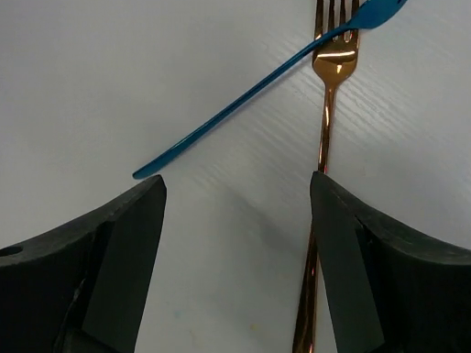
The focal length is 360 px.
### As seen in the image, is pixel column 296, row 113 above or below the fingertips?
above

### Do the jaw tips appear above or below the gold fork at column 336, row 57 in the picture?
below

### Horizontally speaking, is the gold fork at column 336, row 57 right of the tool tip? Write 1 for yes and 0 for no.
1

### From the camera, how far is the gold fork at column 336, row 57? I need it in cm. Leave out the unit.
18.9

